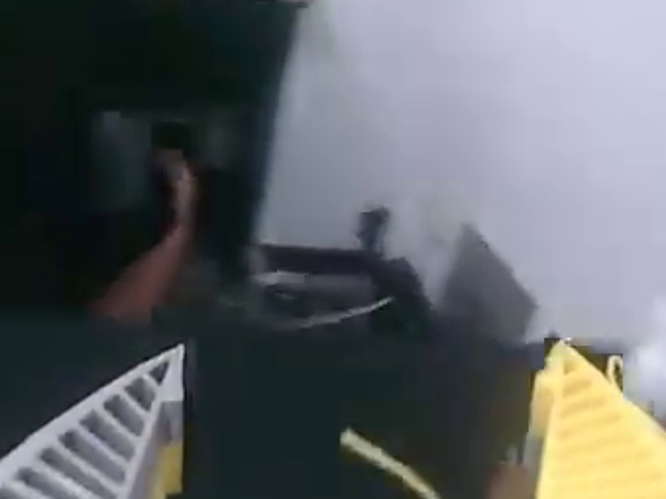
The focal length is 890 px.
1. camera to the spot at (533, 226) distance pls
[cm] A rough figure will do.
About 140 cm.
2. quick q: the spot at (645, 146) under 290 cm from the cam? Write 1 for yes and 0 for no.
1
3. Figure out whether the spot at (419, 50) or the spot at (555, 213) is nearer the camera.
The spot at (555, 213).
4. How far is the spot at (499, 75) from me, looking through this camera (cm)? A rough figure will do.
About 146 cm.
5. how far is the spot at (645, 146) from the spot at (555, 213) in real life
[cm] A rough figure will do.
About 22 cm.
